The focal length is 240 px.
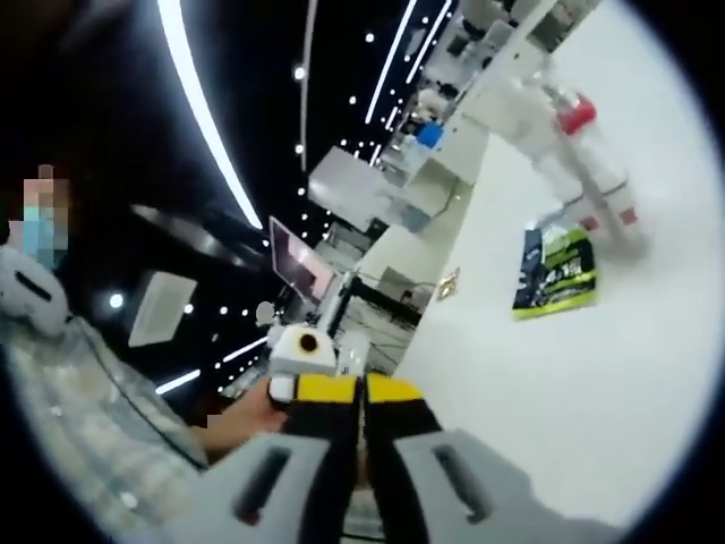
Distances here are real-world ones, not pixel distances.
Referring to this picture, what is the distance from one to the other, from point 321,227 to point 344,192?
1418 millimetres

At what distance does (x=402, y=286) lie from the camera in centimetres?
209.9

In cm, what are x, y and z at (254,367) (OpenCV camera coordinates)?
(-277.6, 248.1, 523.9)

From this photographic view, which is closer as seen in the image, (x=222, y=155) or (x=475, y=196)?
(x=475, y=196)

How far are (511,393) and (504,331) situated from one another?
8.5 cm

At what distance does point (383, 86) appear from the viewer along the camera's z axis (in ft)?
14.365

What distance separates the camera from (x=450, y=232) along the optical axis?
274.6cm

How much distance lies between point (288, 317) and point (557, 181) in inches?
225.84

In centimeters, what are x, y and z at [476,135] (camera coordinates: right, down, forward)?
(116.8, -139.6, 196.0)

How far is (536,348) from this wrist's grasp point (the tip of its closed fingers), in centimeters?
17.4

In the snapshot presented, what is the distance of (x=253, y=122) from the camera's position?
2416 millimetres

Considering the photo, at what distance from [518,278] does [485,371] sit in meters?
0.127

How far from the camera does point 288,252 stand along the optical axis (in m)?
0.644

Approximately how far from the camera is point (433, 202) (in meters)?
3.383

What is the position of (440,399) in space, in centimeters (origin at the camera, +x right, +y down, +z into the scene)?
(10.7, 17.9, 28.2)

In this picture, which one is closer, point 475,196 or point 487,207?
point 487,207

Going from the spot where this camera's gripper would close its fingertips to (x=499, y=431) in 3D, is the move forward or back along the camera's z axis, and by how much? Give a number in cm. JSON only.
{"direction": "forward", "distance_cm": 3.5}

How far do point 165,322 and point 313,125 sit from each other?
3.836 m

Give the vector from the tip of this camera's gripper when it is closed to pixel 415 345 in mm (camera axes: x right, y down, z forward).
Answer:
(94, 96, 330)

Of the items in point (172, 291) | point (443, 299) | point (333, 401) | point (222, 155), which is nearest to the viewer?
point (333, 401)

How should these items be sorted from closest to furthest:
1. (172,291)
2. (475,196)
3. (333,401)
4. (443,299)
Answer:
(333,401) → (443,299) → (475,196) → (172,291)

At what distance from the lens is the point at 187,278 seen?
224.6cm

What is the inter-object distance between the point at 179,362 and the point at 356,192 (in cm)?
477.2

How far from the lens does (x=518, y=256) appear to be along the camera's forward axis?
0.951 ft

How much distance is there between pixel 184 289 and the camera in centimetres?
224.5

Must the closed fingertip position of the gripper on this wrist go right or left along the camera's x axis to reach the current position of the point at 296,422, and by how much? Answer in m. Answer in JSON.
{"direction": "left", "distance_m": 0.035}

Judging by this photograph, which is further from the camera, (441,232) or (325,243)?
(325,243)
